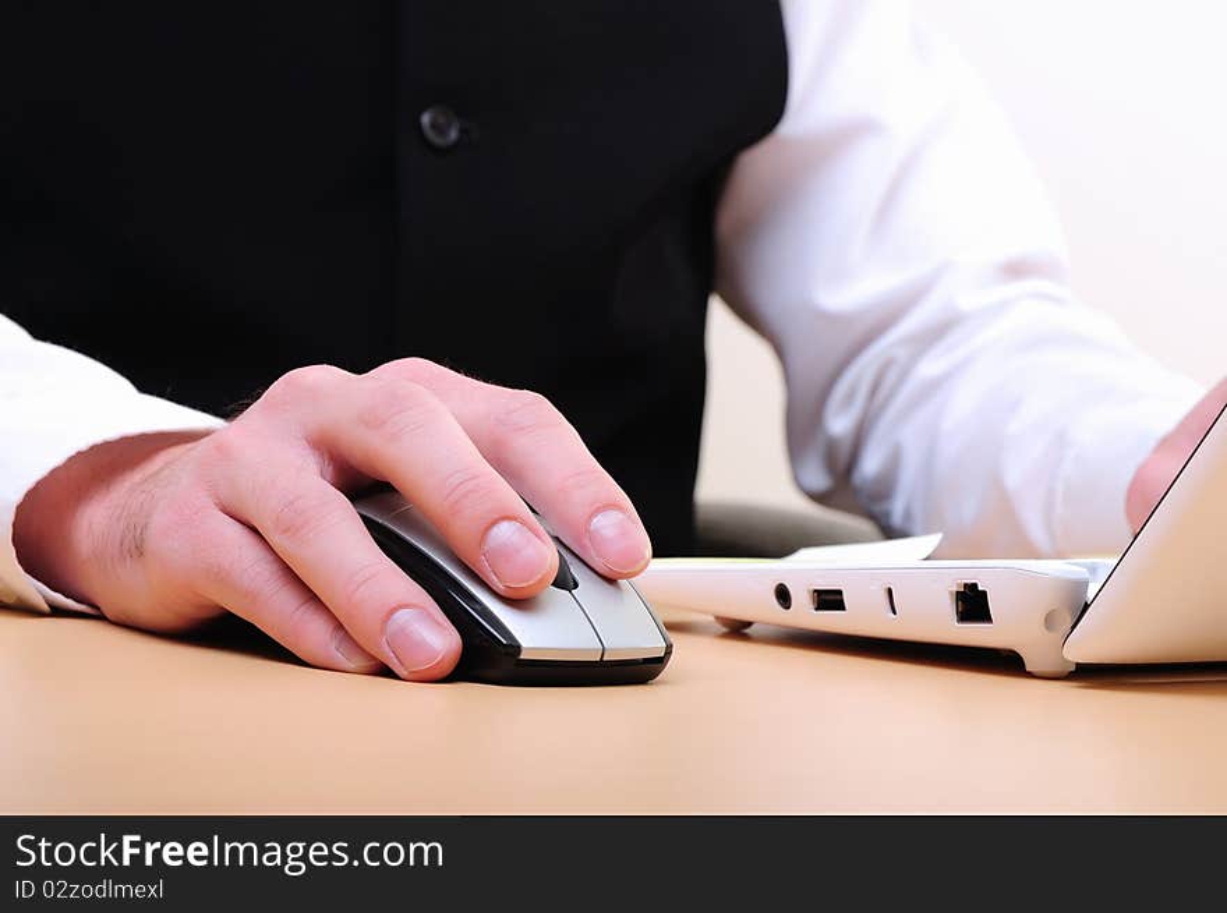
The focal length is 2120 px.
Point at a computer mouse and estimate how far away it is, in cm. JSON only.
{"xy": [530, 626], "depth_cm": 54.0}
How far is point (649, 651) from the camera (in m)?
0.554
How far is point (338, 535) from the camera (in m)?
0.555
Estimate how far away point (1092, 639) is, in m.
0.538
